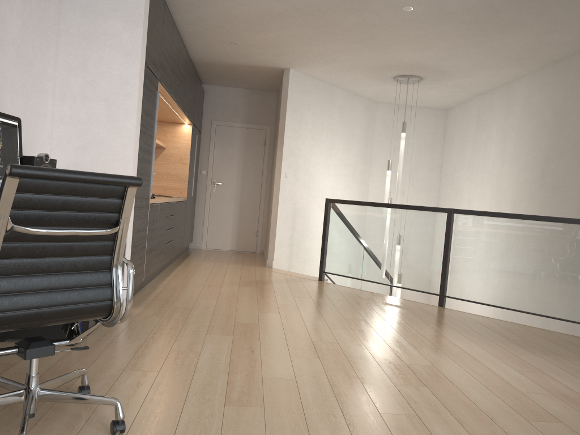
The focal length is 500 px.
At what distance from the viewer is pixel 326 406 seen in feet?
7.77

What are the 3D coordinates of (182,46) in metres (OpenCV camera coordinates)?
(-1.20, -1.91, 5.59)

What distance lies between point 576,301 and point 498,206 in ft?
7.79

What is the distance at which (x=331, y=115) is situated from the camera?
7.53 m

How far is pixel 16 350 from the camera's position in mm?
1839

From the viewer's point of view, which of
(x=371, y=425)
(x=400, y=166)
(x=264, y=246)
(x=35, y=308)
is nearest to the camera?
(x=35, y=308)

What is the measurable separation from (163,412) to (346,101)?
639 cm

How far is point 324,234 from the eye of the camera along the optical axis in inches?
238

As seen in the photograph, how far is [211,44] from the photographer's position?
19.5 feet

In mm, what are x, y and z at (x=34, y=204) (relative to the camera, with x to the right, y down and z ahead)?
(-831, -42, 1636)

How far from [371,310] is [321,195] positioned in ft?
10.3

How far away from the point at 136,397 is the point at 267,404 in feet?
1.96

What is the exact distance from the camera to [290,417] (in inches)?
87.3

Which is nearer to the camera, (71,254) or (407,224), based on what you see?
(71,254)

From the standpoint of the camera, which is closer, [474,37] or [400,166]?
[474,37]

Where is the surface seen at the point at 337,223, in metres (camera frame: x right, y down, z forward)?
(0.56, 0.07, 5.97)

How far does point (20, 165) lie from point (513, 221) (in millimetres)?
4283

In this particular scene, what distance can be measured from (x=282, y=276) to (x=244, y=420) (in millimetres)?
4059

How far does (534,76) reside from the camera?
233 inches

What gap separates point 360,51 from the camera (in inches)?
225

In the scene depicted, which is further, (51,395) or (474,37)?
(474,37)

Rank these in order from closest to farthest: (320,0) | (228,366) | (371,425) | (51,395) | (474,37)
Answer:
(51,395)
(371,425)
(228,366)
(320,0)
(474,37)

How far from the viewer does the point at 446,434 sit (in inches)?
85.7
